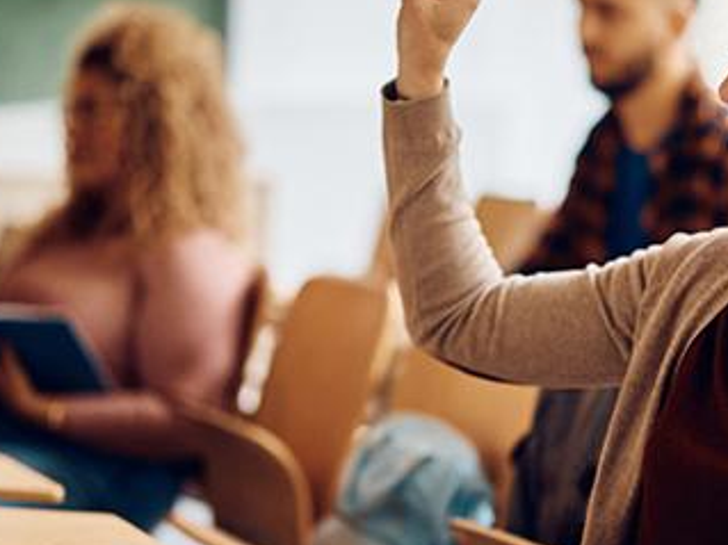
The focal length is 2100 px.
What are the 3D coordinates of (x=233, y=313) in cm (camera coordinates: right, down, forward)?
(-27, 8, 435)

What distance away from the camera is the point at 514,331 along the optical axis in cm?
235

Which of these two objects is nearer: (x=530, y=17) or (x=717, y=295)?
(x=717, y=295)

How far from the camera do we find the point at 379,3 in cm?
828

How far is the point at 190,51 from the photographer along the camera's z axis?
4520 mm

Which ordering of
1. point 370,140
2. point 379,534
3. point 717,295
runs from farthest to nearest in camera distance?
1. point 370,140
2. point 379,534
3. point 717,295

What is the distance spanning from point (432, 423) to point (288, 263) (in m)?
4.39

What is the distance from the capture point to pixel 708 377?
2164mm

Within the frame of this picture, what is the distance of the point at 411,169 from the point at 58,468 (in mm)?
2064

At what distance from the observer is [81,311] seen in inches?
171

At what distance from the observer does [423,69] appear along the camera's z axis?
2.30 metres

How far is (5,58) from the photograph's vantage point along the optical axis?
7.84 meters

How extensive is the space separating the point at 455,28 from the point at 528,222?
2.60 metres

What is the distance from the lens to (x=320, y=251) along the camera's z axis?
828cm

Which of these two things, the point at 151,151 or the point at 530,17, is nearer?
the point at 151,151

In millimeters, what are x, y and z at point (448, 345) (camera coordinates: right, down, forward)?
(96, 83, 2395)

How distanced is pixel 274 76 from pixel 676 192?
14.8 ft

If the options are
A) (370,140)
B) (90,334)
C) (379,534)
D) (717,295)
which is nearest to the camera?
(717,295)

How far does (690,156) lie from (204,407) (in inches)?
43.9

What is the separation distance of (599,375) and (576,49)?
627 centimetres

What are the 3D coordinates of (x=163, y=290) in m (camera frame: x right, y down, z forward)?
(-0.41, 0.04, 4.30)

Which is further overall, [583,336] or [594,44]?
[594,44]

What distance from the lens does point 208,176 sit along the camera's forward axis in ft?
14.5
